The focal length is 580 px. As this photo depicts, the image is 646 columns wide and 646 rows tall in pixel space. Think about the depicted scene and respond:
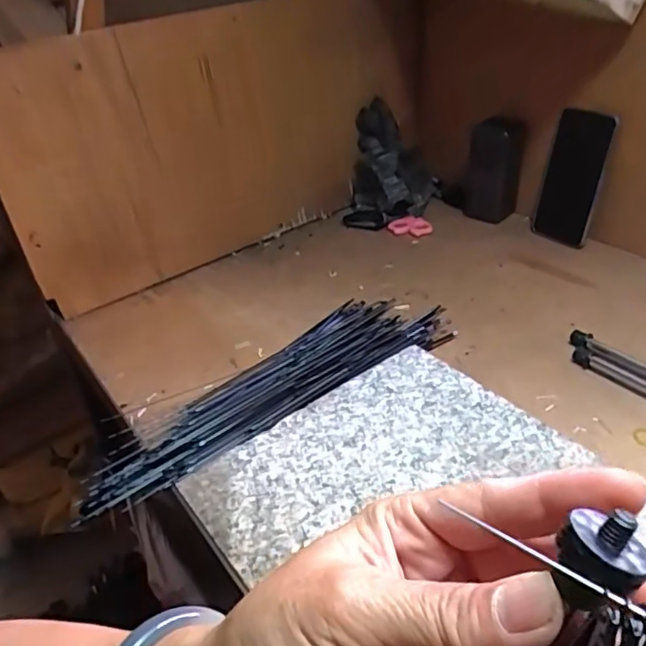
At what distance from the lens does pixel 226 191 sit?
2.653 ft

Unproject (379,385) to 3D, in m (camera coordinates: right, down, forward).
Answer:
(0.051, 0.056, 0.520)

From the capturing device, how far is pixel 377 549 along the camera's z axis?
0.575 feet

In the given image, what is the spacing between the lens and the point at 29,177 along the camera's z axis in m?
0.603

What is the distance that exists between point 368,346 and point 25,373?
82.5 centimetres

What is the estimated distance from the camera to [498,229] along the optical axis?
32.50 inches

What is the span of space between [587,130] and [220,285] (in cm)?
48.5

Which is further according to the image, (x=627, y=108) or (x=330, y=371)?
(x=627, y=108)

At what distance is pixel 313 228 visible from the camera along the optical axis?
87.8cm

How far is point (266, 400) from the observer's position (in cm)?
51.6

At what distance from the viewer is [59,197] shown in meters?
0.635

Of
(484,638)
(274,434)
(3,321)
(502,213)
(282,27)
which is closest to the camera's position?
(484,638)

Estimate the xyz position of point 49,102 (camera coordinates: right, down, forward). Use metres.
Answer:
(-0.272, -0.219, 0.576)

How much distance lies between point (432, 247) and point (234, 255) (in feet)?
0.900

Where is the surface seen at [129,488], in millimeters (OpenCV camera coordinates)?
(-149, 127, 446)

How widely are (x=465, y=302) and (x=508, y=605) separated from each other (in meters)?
0.550

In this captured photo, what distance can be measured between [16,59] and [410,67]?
0.554m

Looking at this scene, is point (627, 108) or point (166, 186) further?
point (166, 186)

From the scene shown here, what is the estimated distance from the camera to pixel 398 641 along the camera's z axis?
0.144m

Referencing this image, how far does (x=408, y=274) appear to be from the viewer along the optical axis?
72.4 centimetres

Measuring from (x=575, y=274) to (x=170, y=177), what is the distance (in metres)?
0.519

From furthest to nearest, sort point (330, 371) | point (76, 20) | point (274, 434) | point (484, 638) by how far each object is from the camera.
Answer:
point (76, 20) > point (330, 371) > point (274, 434) > point (484, 638)

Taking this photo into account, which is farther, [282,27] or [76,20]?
[282,27]
